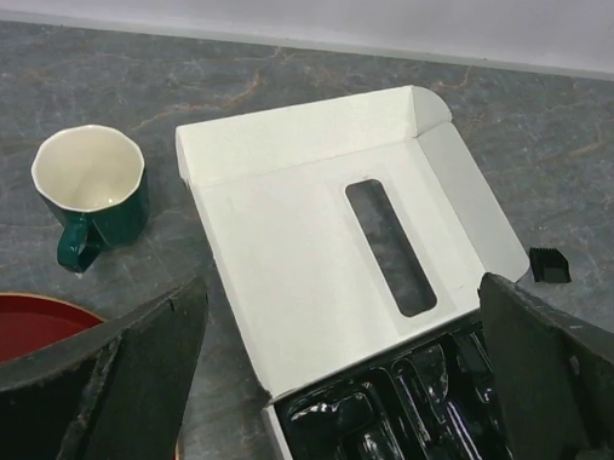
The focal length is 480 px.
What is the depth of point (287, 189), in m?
0.482
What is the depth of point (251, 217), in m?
0.458
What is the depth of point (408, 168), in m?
0.538
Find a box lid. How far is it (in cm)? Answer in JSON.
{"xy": [270, 176], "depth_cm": 48.3}
